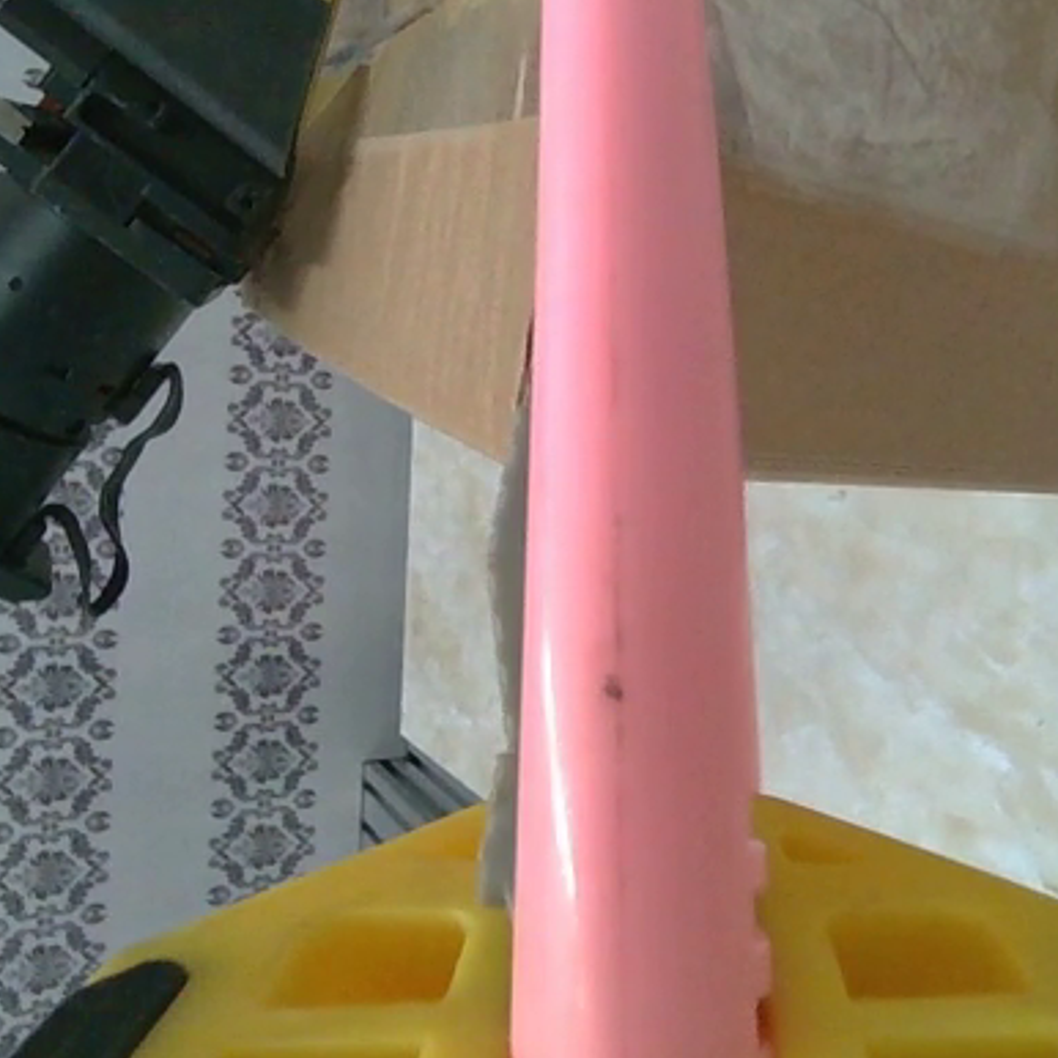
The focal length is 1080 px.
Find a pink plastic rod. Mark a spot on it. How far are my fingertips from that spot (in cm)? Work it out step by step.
Where the fingertips would meet: at (646, 846), depth ≈ 9.3 cm
Pink plastic rod: at (642, 949), depth ≈ 5.2 cm
Ahead = object depth - fingertip depth = 5.2 - 9.3 = -4.1 cm
Right of the fingertips ≈ 0.0 cm
Down from the fingertips ≈ -1.1 cm
Distance = sqrt(ahead^2 + right^2 + down^2) = sqrt((-4.1)^2 + 0.0^2 + (-1.1)^2) = 4.2 cm
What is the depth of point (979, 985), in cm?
6.9
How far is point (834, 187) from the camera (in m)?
0.138
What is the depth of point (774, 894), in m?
0.071
